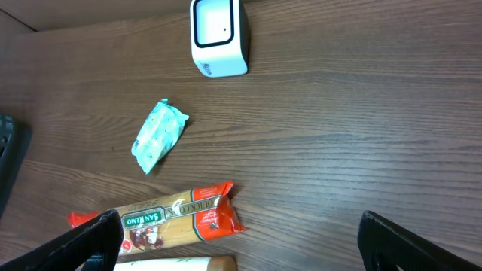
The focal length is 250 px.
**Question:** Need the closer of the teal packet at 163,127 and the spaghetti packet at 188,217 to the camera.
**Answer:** Looks like the spaghetti packet.

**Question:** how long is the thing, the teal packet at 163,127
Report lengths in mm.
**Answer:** I'd guess 123 millimetres.

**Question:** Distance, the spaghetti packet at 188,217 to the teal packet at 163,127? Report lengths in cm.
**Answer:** My estimate is 17.0 centimetres.

